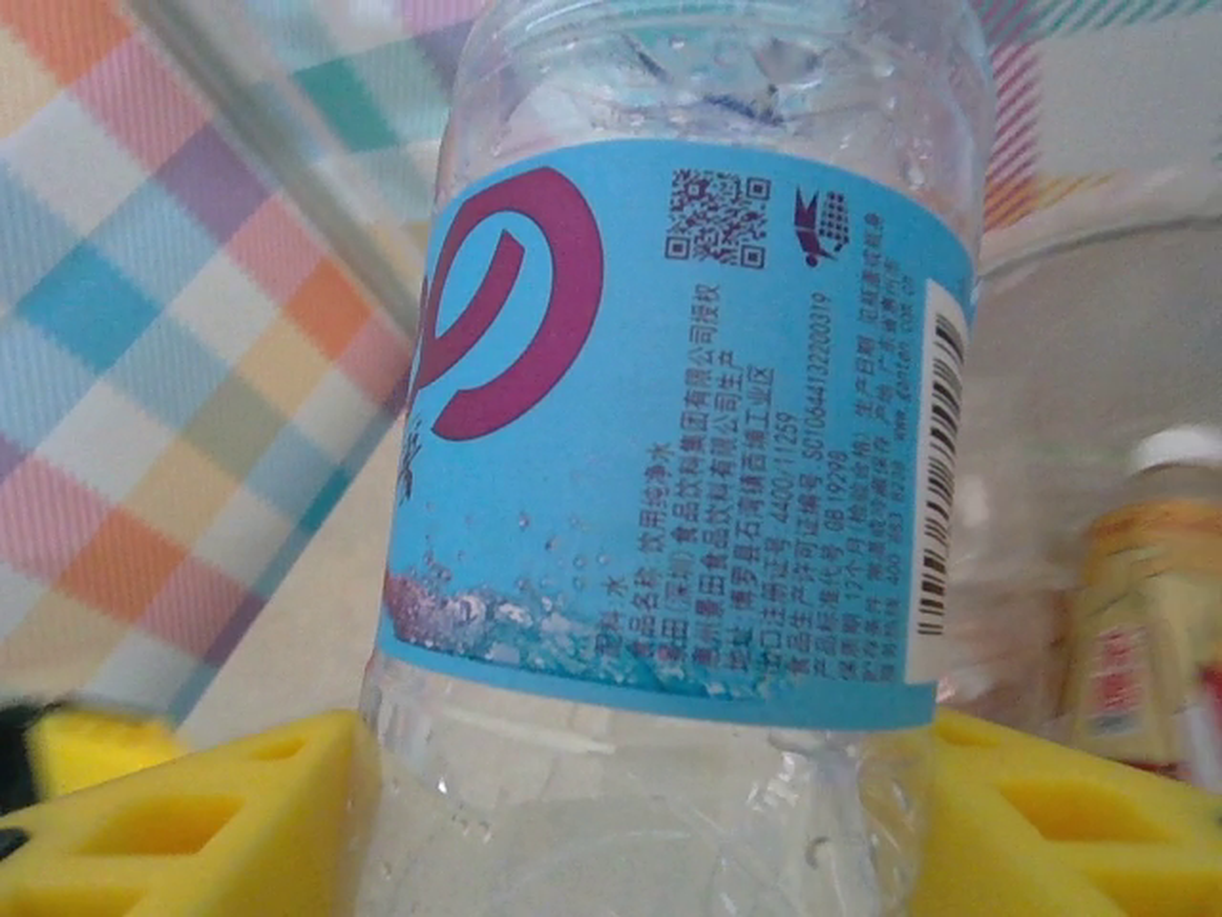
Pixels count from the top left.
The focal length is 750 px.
Question: How much jaw opening does the light-blue label require?
Answer: Approximately 5.6 centimetres

Question: So how far is the bottle @ (652, 677) from the light-blue label @ (676, 472)?
Answer: Approximately 1.7 centimetres

